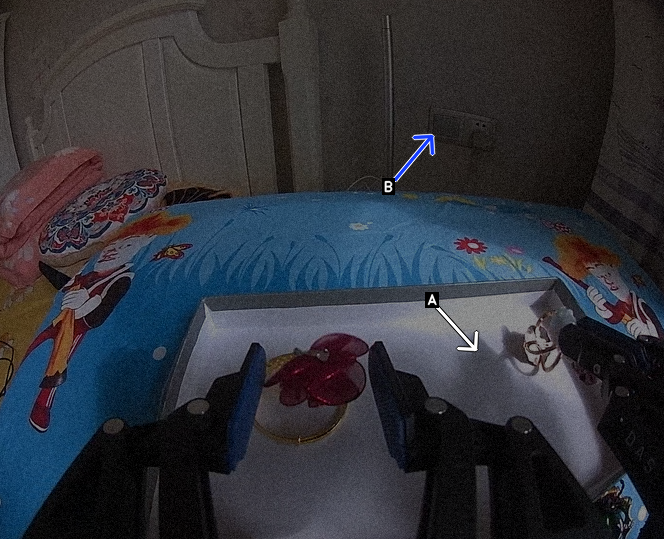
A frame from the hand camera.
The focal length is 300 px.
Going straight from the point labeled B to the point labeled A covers 24.5 in.
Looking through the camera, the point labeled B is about 25.8 in away.
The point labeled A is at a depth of 7.4 in.
